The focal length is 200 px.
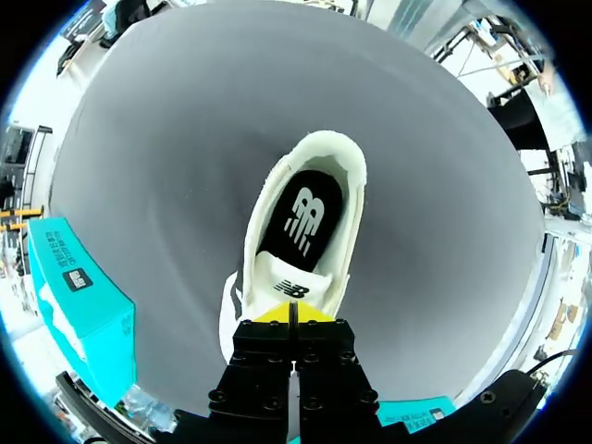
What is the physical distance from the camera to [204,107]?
211 millimetres

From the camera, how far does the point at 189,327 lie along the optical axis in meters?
0.231

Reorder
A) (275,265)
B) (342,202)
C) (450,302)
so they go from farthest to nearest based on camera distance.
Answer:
(450,302) > (342,202) > (275,265)

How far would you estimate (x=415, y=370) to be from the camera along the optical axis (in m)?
0.237

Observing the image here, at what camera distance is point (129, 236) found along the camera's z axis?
0.732 ft

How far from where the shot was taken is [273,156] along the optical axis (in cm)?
21.6

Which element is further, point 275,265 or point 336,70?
point 336,70

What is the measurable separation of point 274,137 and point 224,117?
0.076 m

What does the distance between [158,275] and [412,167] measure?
0.380 meters

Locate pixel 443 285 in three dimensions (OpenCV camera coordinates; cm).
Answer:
(22.9, 9.0, 22.7)

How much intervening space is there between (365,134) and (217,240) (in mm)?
224

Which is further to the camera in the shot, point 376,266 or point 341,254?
point 376,266

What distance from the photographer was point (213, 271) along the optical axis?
225 millimetres

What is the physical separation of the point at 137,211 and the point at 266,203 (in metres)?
0.230

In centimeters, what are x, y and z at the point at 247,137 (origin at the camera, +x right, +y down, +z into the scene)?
(-5.7, -10.8, 21.4)

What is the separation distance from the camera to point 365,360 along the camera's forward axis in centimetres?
23.4

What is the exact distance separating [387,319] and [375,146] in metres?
0.232

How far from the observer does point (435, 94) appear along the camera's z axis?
206 mm

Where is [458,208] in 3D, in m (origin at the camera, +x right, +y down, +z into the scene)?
(0.249, -0.027, 0.219)

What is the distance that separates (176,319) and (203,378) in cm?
13.0

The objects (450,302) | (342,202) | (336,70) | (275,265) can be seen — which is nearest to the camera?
(275,265)

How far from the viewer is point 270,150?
0.215 meters
